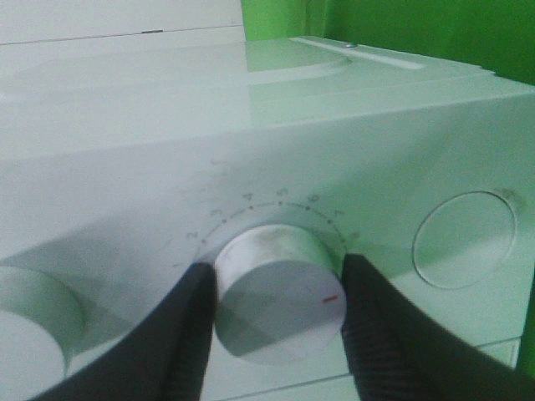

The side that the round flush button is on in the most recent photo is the right.
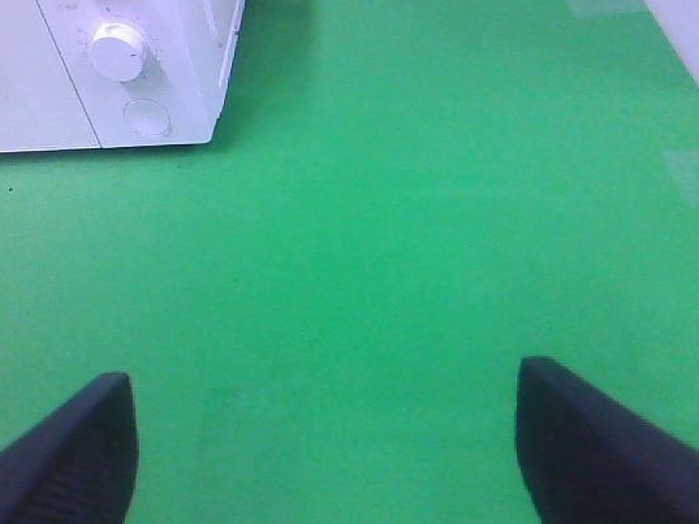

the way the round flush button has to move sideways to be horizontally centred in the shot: right.
